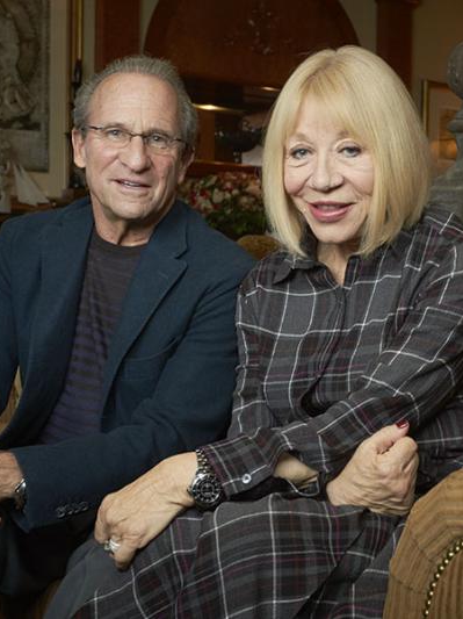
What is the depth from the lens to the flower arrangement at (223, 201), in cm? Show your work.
Edge pixels: (182, 198), (262, 198)
Actual span across the view ~ 29.7 cm
Apparent span = 262 - 182 = 80 px
Focal length ~ 990 px
Distance = focal length * actual span / apparent span = 990 * 29.7 / 80 = 367.5 cm
